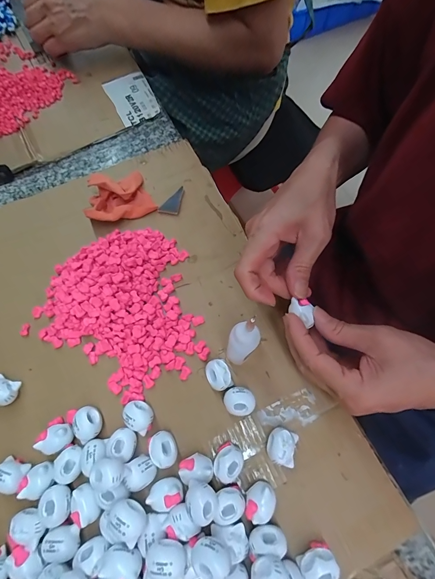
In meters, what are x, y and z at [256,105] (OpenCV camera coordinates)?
(0.074, -0.346, 0.558)

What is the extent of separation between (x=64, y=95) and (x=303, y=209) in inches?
16.44

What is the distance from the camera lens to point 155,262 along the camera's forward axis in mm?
306

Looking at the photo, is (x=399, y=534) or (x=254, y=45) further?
(x=254, y=45)

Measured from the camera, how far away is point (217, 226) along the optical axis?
1.093 feet

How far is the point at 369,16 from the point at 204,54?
5.705 feet

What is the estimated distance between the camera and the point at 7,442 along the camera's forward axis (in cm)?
25.2

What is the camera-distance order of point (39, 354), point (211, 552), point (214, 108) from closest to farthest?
point (211, 552)
point (39, 354)
point (214, 108)

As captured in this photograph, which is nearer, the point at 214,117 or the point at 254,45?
the point at 254,45

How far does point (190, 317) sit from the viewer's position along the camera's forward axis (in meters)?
0.287

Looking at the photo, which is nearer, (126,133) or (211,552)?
(211,552)

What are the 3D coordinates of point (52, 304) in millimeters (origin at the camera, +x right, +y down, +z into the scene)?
(-163, 14, 293)

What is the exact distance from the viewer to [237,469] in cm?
22.8

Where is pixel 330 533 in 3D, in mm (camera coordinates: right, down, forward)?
(84, 181, 221)

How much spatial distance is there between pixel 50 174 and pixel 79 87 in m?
0.174

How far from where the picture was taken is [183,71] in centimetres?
48.6

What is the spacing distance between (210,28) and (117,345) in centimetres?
44.5

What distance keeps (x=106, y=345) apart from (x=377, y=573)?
0.895 feet

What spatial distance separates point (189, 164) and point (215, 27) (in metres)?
0.211

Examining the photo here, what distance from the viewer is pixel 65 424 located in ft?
0.820

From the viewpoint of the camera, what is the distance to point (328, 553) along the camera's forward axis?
0.203 m

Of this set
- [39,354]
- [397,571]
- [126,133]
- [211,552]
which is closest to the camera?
[211,552]

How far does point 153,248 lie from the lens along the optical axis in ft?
1.025
